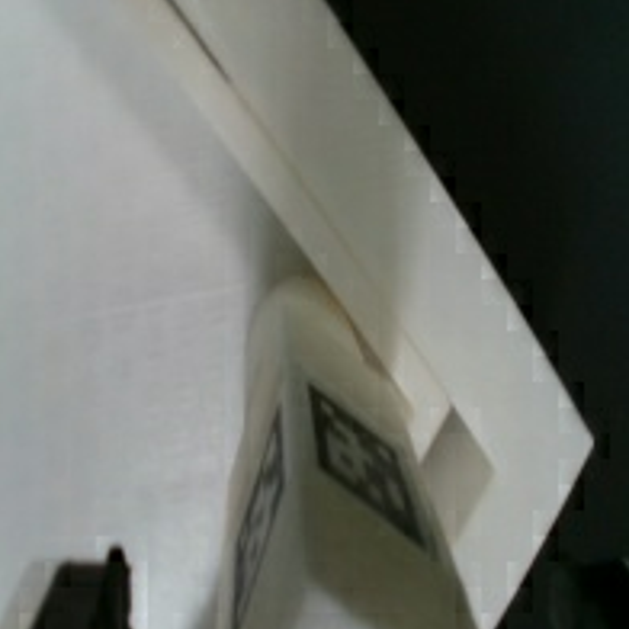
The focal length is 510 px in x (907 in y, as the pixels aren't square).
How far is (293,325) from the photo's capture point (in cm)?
11.4

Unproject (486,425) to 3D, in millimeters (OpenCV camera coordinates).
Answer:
(43, 15, 127)

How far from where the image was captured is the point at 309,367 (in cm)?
10.2

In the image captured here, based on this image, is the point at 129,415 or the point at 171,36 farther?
the point at 129,415

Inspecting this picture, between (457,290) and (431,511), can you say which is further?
(457,290)

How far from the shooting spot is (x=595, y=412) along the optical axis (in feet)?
0.530

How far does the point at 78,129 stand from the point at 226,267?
42 mm

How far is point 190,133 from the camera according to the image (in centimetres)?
13.2

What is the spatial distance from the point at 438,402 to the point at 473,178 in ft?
0.140

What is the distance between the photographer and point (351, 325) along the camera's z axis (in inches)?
5.12

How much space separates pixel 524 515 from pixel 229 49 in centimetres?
9.8

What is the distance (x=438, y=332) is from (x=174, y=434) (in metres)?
0.076

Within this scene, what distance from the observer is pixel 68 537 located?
0.147 meters

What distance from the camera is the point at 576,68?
143 millimetres

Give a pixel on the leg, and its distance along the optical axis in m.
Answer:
[348,454], 0.085 m

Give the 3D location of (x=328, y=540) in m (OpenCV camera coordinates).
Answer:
(0.002, 0.016, 0.065)

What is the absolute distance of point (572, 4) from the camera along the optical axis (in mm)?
140

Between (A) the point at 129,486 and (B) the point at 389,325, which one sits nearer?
(B) the point at 389,325
